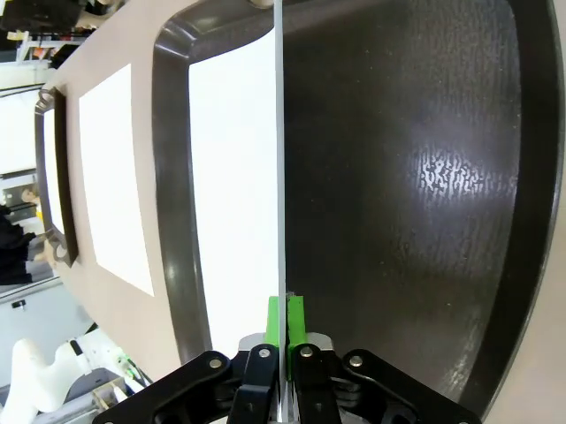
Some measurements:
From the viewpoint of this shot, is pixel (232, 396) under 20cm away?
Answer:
yes
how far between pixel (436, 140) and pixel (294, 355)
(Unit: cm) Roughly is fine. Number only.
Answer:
12
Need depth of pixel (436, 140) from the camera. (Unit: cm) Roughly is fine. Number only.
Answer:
15
